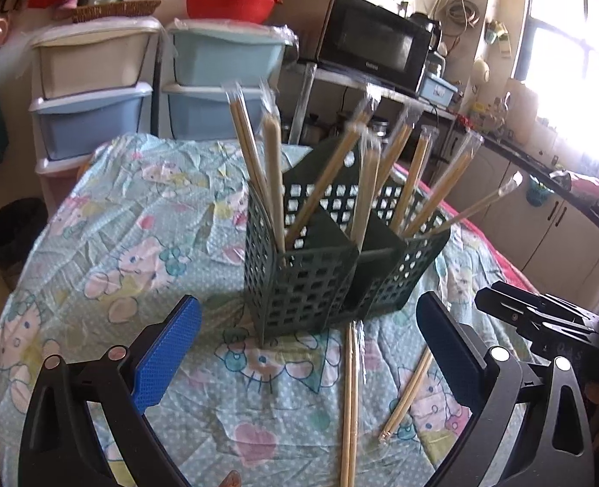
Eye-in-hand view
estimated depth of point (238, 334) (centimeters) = 22.2
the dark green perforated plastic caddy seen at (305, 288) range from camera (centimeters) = 19.5
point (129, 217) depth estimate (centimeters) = 30.4
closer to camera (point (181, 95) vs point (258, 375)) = point (258, 375)
